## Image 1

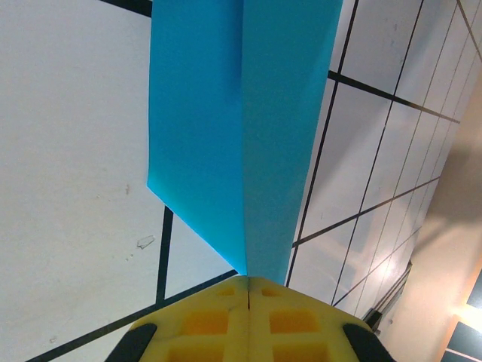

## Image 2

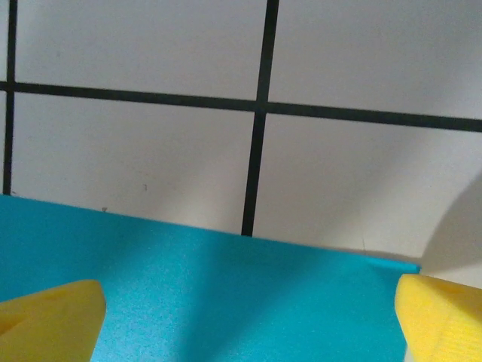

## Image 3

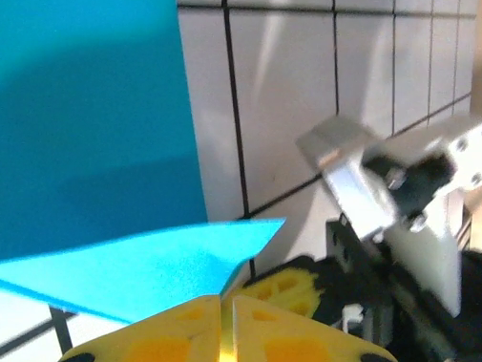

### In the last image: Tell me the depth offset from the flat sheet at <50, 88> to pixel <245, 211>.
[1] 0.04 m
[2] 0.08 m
2

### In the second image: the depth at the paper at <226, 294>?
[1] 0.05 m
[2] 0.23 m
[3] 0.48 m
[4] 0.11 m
4

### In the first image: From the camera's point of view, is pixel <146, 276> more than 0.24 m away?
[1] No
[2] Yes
1

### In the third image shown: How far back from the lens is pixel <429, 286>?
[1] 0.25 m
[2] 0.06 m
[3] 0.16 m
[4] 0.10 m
3

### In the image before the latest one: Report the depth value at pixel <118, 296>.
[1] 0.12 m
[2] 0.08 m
1

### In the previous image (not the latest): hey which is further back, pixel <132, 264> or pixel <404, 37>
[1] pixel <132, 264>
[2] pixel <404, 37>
1

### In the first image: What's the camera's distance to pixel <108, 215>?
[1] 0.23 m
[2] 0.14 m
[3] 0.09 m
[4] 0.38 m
3

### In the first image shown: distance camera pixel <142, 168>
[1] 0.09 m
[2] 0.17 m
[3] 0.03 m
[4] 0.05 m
1

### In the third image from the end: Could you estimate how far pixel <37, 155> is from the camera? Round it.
0.07 m

